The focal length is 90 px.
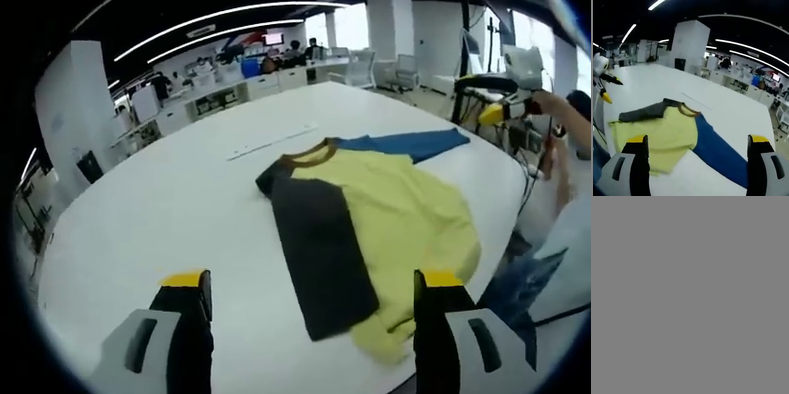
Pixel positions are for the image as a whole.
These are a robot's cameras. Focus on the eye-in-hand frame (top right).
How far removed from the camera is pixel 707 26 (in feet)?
9.26

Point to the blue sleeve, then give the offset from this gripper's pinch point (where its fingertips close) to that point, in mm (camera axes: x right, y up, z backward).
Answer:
(718, 149), offset (77, -137, -146)

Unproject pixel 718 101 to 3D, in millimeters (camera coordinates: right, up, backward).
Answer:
(209, -27, -636)

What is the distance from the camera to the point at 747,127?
1.317 feet

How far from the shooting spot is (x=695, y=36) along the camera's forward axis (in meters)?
2.52

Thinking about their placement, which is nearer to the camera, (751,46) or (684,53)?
(684,53)

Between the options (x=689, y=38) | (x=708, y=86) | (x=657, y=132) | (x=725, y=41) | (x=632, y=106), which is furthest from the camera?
(x=725, y=41)

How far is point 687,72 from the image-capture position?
3095 mm

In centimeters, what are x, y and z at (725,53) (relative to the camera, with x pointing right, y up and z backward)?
(300.1, 406.2, -663.2)

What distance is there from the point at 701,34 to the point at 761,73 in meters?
4.87

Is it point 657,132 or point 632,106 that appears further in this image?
point 632,106

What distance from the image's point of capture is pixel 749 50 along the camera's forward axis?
426.2 cm

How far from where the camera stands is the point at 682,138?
30.0 cm

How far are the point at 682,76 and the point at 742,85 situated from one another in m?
4.21

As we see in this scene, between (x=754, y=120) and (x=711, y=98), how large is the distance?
376 mm

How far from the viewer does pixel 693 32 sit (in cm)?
238.3

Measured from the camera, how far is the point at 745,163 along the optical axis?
205mm

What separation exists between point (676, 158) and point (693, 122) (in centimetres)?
19.9
